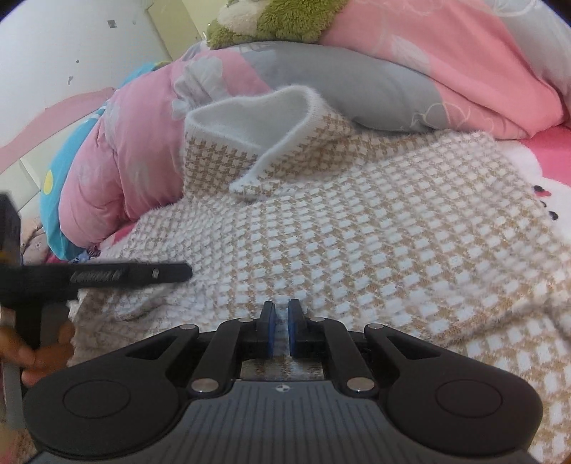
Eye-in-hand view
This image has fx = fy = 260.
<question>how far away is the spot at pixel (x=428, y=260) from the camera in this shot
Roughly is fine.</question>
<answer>13 cm</answer>
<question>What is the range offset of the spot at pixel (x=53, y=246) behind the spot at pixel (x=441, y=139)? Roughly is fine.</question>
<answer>21 cm</answer>
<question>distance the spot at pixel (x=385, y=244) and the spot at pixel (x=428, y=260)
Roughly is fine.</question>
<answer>3 cm</answer>
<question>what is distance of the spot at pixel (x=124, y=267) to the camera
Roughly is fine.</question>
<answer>17 cm</answer>
